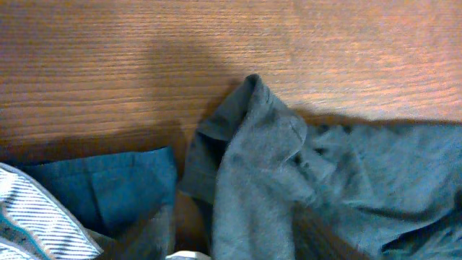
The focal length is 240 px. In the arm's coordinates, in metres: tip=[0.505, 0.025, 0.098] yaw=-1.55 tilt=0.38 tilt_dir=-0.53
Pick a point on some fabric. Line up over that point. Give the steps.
Fabric: at (42, 233)
Spot straight below the gripper: (207, 161)
Offset right in the picture ~ -0.094 m
Offset up in the picture ~ -0.028 m
Picture right, in the arm's axes = (cos(yaw), sin(yaw)) = (cos(-1.55), sin(-1.55)) = (0.021, -1.000)
Picture up, in the arm's axes = (-sin(yaw), cos(yaw)) = (1.000, 0.021)
Move = offset right * picture right + offset up * picture up = -0.094 * (0.021, -1.000) + (-0.028) * (1.000, 0.021) = (-0.030, 0.093) m
New position = tip + move = (0.505, 0.025) + (-0.030, 0.093) = (0.475, 0.118) m
Length of the move = sqrt((-0.030)**2 + 0.093**2) = 0.098 m
Lined up to begin with (within 0.02 m)? 0.098 >= 0.02, so no
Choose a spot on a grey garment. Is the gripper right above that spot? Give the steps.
Grey garment: at (374, 176)
Spot straight below the gripper: (207, 161)
Offset right in the picture ~ 0.157 m
Offset up in the picture ~ -0.023 m
Picture right, in the arm's axes = (cos(yaw), sin(yaw)) = (cos(-1.55), sin(-1.55)) = (0.021, -1.000)
Picture up, in the arm's axes = (-sin(yaw), cos(yaw)) = (1.000, 0.021)
Move = offset right * picture right + offset up * picture up = 0.157 * (0.021, -1.000) + (-0.023) * (1.000, 0.021) = (-0.020, -0.157) m
New position = tip + move = (0.505, 0.025) + (-0.020, -0.157) = (0.485, -0.132) m
Length of the move = sqrt((-0.020)**2 + (-0.157)**2) = 0.158 m
Lined up (within 0.02 m)? 0.158 >= 0.02, so no
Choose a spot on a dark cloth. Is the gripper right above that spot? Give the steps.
Dark cloth: at (112, 188)
Spot straight below the gripper: (207, 161)
Offset right in the picture ~ -0.067 m
Offset up in the picture ~ -0.018 m
Picture right, in the arm's axes = (cos(yaw), sin(yaw)) = (cos(-1.55), sin(-1.55)) = (0.021, -1.000)
Picture up, in the arm's axes = (-sin(yaw), cos(yaw)) = (1.000, 0.021)
Move = offset right * picture right + offset up * picture up = -0.067 * (0.021, -1.000) + (-0.018) * (1.000, 0.021) = (-0.019, 0.067) m
New position = tip + move = (0.505, 0.025) + (-0.019, 0.067) = (0.486, 0.092) m
Length of the move = sqrt((-0.019)**2 + 0.067**2) = 0.070 m
Lined up (within 0.02 m)? 0.070 >= 0.02, so no
